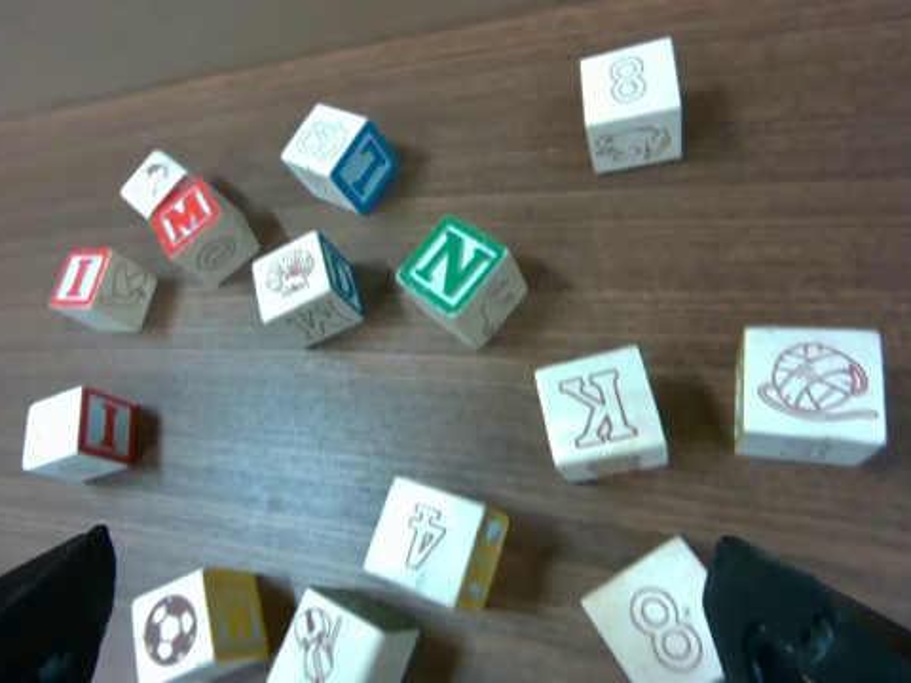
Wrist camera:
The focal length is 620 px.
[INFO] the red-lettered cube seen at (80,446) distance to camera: 244 millimetres.
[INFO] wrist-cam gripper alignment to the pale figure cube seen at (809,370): Right 100 millimetres and up 0 millimetres.
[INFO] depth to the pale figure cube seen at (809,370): 153 millimetres.
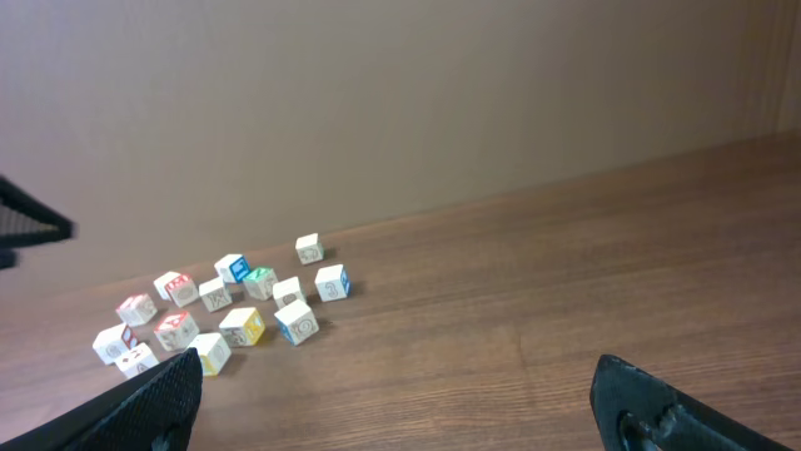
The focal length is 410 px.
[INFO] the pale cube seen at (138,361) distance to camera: 402 millimetres.
